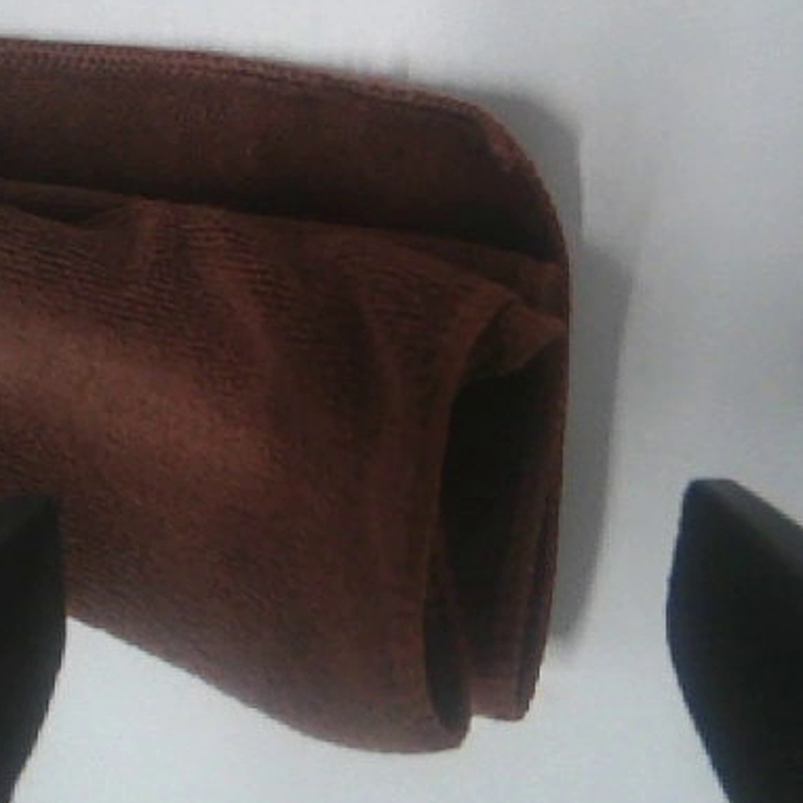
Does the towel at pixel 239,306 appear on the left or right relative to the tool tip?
left
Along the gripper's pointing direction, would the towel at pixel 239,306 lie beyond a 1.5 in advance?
yes
